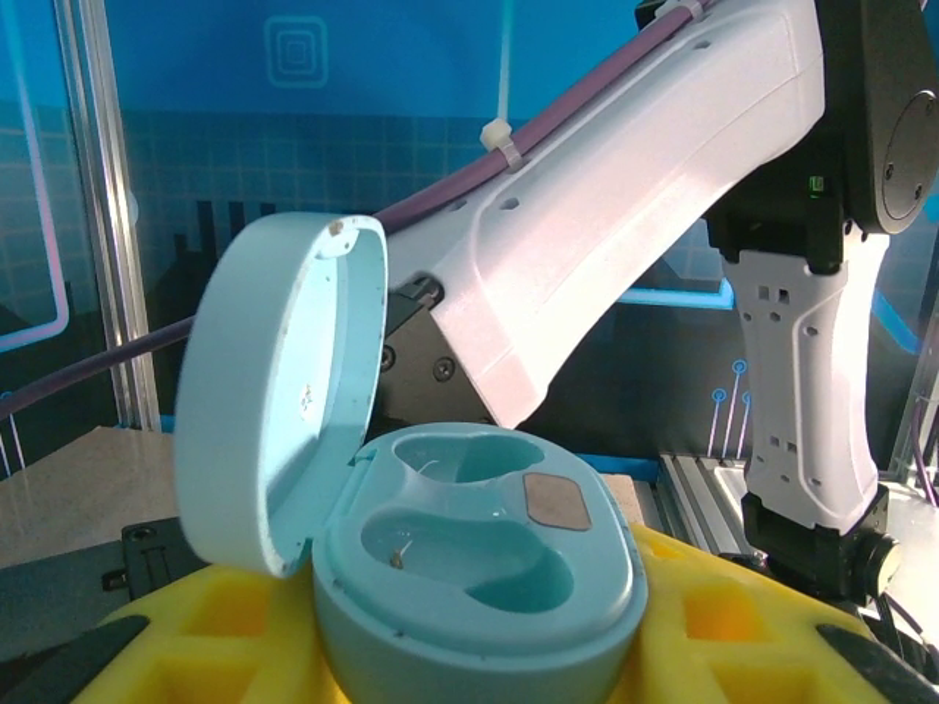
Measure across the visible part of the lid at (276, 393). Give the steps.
True span: about 4.1 cm
Edges: (243, 567), (310, 214)
Span in the image = sqrt((310 - 243)^2 + (567 - 214)^2) = 359 px
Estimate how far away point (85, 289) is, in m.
0.727
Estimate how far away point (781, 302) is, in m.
0.292
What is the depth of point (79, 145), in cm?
69.2
